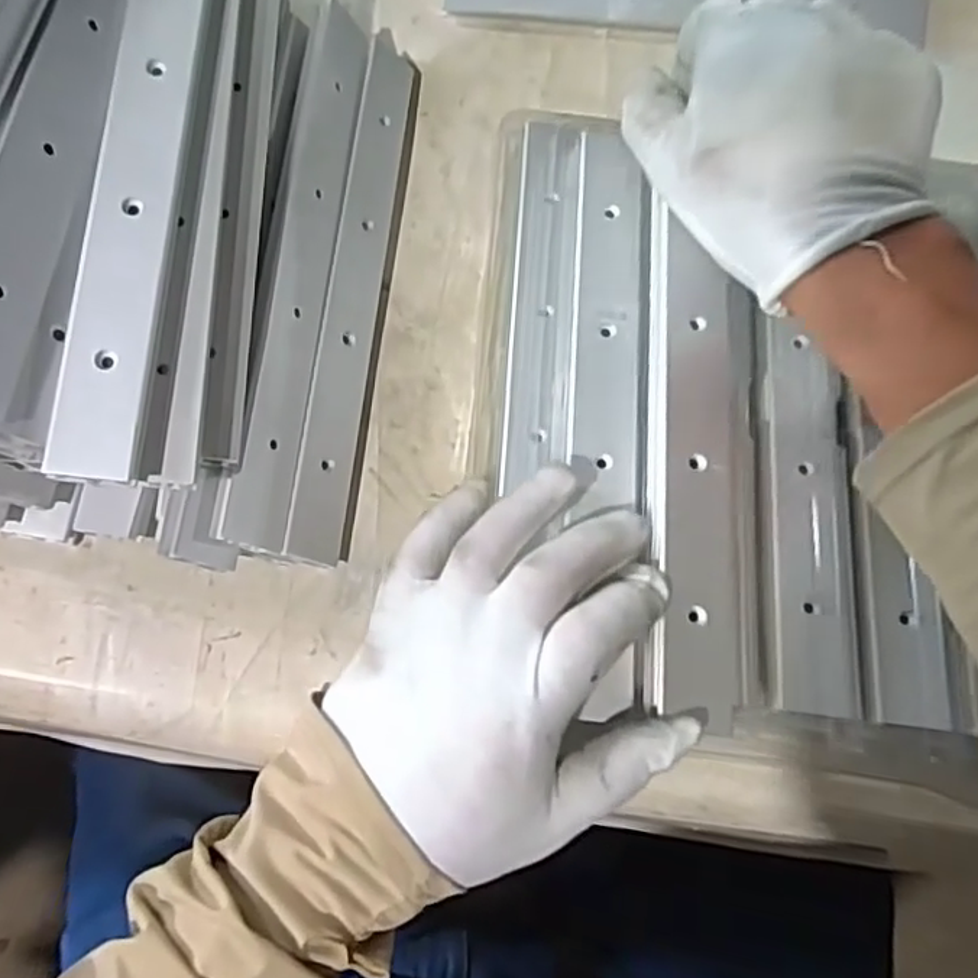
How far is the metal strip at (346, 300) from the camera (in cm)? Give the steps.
Opposite edges: (397, 50), (312, 561)
True size: about 24.2 cm
Apparent size = sqrt((397 - 312)^2 + (561 - 50)^2) = 518 px
Focal length: about 810 px
Distance from the camera = focal length * true size / apparent size = 810 * 24.2 / 518 = 37.8 cm
